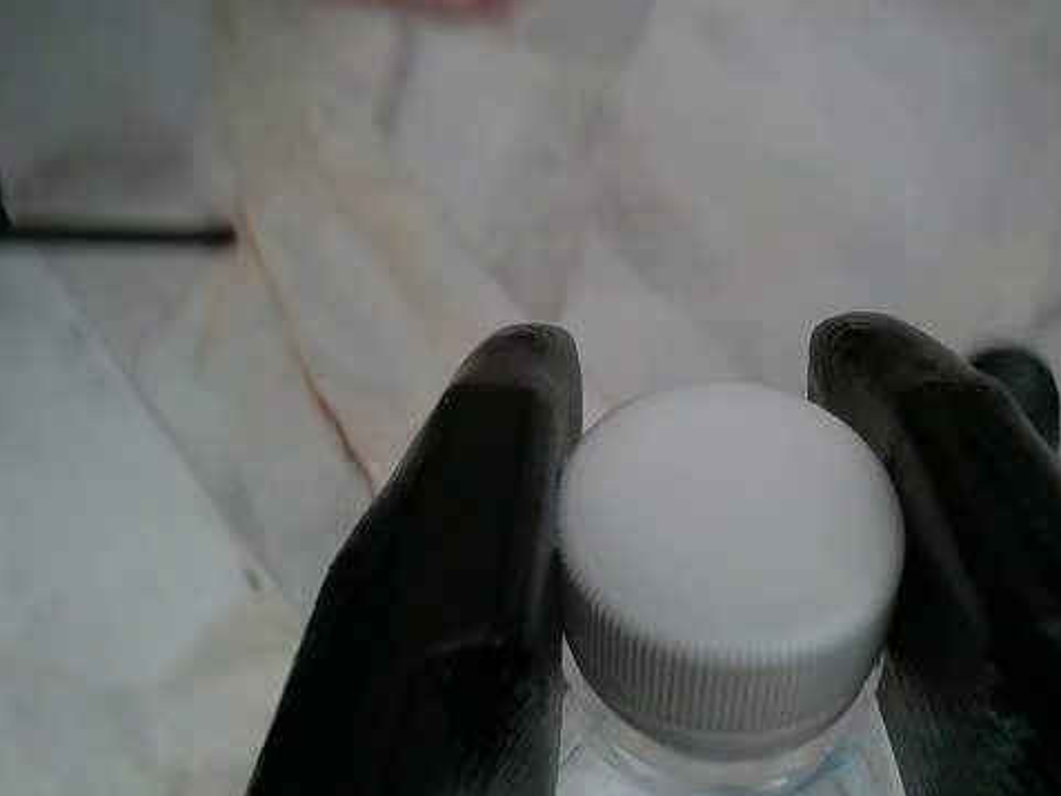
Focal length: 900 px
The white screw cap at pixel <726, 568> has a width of 2.6 cm.
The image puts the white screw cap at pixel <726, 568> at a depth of 6.6 cm.
